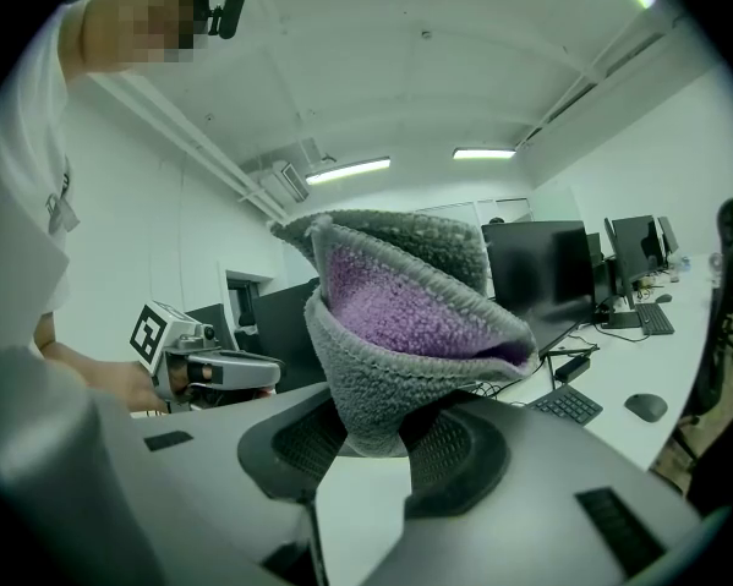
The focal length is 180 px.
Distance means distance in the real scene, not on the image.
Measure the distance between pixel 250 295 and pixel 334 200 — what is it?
2.19 meters

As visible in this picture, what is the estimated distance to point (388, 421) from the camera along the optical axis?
0.244 feet

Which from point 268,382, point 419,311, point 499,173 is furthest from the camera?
point 499,173

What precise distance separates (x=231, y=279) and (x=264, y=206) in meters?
1.25

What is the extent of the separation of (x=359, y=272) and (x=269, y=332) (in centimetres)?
51.6

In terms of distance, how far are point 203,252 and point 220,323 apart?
6.023 ft

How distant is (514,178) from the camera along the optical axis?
2916 millimetres

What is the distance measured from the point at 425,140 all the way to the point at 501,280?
364.1cm

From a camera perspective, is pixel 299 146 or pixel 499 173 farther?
pixel 499 173

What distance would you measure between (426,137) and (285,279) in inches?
140.44

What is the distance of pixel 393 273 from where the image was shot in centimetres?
6.7

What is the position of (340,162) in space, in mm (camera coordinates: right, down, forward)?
(-472, -2352, 2900)

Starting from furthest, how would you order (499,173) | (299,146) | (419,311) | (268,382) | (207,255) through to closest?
(499,173) > (299,146) > (207,255) > (268,382) > (419,311)

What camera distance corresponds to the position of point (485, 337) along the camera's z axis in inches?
2.61

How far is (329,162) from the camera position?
2081 millimetres

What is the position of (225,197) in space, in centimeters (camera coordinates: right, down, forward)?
(-195.7, -131.0, 203.9)

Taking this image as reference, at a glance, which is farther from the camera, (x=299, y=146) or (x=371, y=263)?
(x=299, y=146)

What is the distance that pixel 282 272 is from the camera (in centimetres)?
308.2

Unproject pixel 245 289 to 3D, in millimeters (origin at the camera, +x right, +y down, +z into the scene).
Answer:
(-1989, -53, 2744)

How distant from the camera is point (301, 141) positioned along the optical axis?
2.26 m

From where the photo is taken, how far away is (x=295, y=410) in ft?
0.23

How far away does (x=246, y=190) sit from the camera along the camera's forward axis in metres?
2.08

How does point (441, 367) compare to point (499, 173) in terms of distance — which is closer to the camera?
point (441, 367)
